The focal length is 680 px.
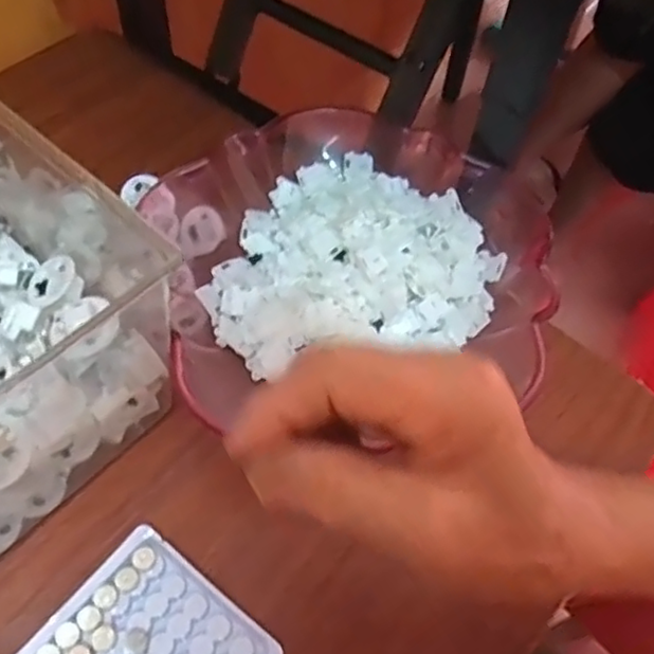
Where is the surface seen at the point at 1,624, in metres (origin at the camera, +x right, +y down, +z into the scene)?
(-0.166, 0.152, 0.348)

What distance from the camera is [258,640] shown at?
1.088 feet

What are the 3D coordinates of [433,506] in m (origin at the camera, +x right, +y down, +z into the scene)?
(0.030, 0.051, 0.193)

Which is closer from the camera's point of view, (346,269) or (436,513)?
(436,513)

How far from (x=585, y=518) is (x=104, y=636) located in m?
0.235

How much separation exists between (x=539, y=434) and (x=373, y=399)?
0.835 ft

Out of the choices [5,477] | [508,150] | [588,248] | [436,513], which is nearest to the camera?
[436,513]

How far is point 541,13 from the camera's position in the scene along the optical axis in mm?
365

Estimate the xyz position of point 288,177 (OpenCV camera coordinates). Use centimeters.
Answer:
(-2.7, -10.5, 47.8)

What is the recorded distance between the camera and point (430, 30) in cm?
49.4

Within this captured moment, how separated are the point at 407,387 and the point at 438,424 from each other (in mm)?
13

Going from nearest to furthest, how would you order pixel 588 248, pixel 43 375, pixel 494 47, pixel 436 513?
pixel 436 513
pixel 43 375
pixel 494 47
pixel 588 248

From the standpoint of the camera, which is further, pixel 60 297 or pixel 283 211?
pixel 283 211

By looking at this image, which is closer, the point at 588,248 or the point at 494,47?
the point at 494,47

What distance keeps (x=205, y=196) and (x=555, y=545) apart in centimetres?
32.6

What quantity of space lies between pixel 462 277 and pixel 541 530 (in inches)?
10.25

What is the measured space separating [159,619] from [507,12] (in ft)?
1.211

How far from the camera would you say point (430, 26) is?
49.4 centimetres

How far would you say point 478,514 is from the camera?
19.3 centimetres

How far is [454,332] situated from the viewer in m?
0.428

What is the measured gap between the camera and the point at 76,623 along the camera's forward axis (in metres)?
0.324

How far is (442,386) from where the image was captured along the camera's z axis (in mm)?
189

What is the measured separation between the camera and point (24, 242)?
436mm
